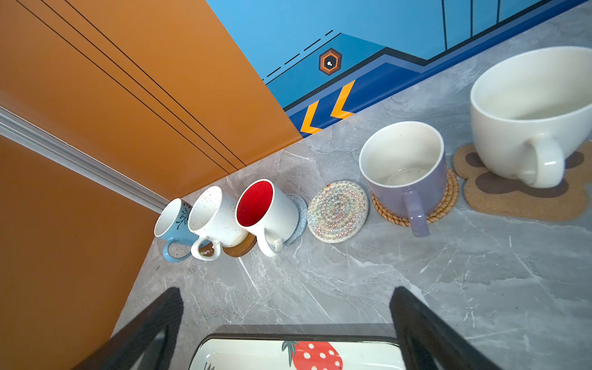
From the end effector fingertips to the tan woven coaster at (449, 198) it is ten inches.
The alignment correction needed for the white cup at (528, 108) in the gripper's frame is ten inches right and two inches up.
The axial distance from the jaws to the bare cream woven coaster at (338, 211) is nine inches.
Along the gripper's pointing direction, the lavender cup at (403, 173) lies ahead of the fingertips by eight inches.
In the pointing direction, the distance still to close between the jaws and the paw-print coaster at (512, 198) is five inches.
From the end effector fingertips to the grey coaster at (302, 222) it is eleven inches.
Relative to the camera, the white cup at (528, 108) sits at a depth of nine inches.
